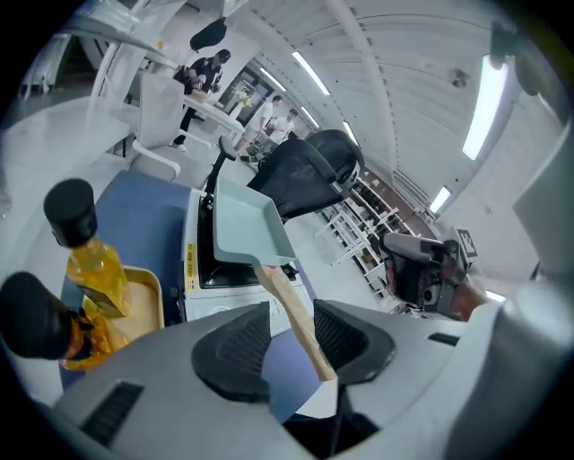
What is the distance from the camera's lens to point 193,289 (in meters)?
0.156

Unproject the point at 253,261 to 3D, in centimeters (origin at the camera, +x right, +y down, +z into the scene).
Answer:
(-5.4, 4.6, 20.1)

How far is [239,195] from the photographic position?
1.028 ft

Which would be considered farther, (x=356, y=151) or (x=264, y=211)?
(x=356, y=151)

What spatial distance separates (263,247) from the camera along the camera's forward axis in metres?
0.290

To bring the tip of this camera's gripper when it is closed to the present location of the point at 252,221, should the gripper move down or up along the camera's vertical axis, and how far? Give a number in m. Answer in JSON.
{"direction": "up", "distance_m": 0.078}

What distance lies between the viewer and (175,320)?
15.0 centimetres

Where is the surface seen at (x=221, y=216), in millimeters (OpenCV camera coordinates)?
(-135, -30, 258)

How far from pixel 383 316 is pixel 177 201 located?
0.470m

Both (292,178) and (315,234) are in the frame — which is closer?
(292,178)

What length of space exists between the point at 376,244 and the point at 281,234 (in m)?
4.048

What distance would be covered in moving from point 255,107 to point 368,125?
11.534 feet

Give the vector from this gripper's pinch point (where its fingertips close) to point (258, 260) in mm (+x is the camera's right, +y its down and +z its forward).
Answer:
(-52, -11, 88)

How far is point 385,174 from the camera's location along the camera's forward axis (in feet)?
12.015

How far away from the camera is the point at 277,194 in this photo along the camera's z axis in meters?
0.629

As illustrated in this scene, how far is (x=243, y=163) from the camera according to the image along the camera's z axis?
3003 millimetres

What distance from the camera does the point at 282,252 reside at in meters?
0.300

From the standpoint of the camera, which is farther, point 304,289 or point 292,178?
point 292,178

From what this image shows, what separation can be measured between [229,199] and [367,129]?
14.252ft

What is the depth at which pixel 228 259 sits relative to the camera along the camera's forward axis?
7.20 inches

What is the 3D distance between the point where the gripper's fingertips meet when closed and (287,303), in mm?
64

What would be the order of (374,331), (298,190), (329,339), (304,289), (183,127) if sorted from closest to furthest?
(374,331) → (329,339) → (304,289) → (298,190) → (183,127)

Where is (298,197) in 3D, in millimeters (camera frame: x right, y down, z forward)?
(50, -178, 684)

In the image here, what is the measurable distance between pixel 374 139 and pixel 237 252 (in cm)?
448.9

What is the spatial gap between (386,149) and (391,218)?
1.928m

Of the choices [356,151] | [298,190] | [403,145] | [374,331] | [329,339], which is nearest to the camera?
[374,331]

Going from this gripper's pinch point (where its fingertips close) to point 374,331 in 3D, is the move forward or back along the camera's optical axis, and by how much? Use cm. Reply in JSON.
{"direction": "back", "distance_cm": 5.8}
